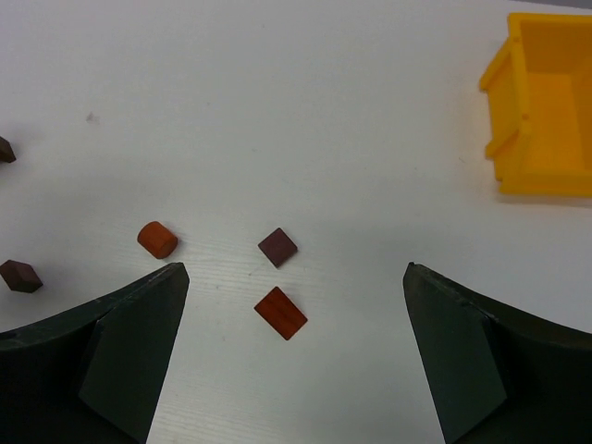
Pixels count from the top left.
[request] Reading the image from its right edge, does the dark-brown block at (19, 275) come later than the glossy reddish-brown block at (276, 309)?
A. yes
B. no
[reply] A.
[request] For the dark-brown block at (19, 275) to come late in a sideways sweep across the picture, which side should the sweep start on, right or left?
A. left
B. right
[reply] B.
